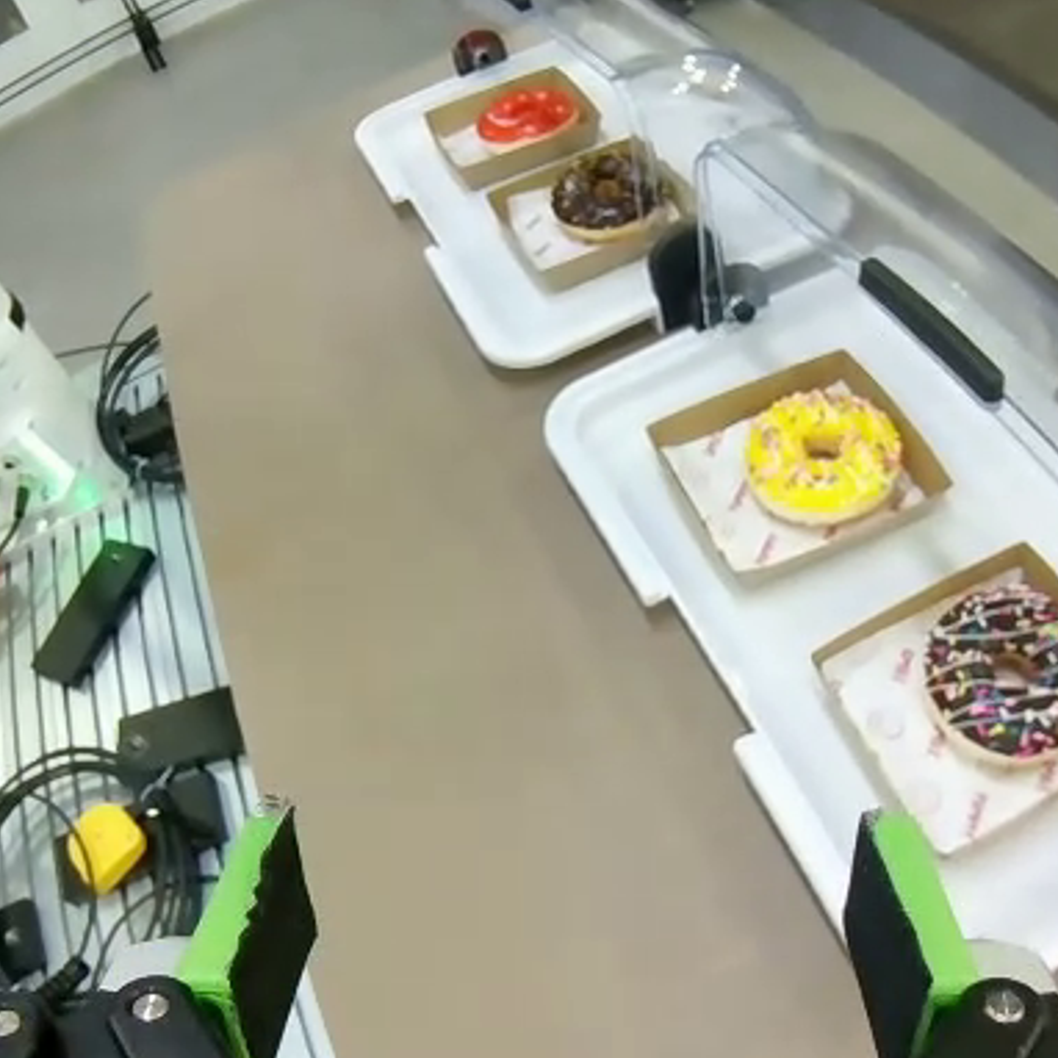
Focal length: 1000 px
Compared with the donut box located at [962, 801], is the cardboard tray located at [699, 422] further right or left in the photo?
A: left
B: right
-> A: left
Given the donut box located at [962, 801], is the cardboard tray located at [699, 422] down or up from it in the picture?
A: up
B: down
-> A: up
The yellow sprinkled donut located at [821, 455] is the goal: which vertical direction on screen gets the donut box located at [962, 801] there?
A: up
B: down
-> A: up
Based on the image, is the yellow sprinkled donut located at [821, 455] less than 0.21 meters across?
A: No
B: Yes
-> B: Yes
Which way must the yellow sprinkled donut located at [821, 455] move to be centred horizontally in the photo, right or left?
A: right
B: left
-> B: left
